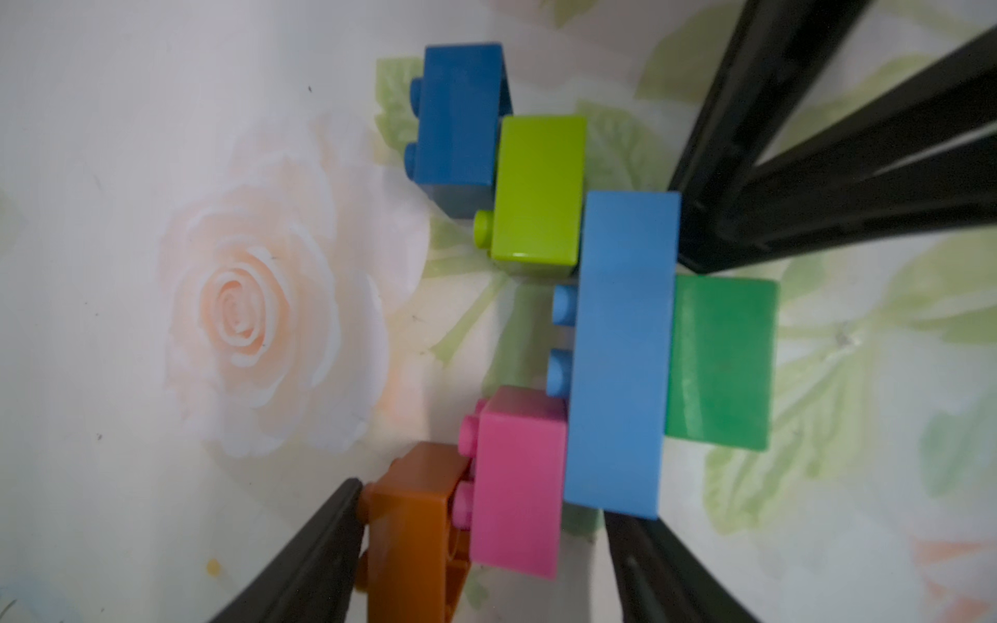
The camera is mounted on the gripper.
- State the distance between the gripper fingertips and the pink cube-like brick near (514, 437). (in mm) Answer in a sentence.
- The distance separating the pink cube-like brick from the fingertips is 26mm.
